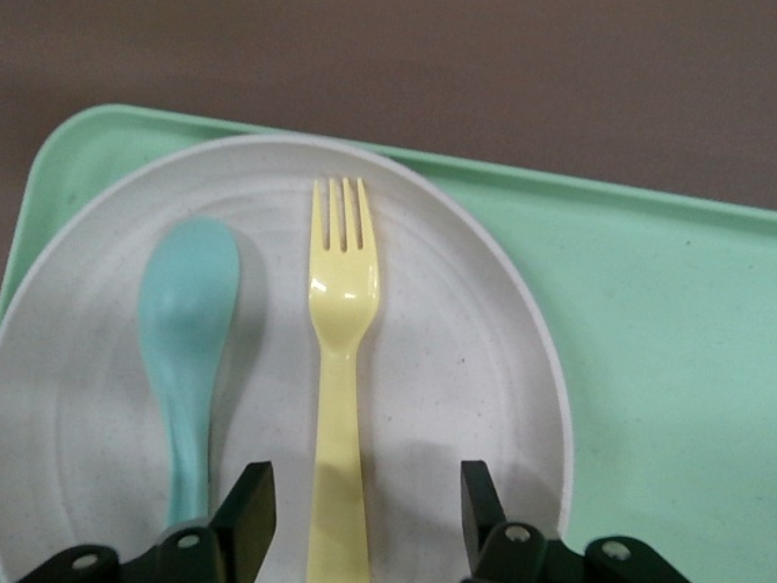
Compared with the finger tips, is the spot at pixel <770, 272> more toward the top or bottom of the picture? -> Top.
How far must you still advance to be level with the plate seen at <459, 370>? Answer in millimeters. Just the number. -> 19
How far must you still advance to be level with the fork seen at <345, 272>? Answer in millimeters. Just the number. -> 24
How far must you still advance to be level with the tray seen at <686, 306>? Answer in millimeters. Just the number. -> 15
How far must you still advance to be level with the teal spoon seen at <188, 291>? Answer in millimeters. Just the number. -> 24
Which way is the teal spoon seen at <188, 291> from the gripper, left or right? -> left
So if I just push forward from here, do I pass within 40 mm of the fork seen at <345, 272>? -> Nope.
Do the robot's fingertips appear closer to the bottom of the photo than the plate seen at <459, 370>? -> Yep.
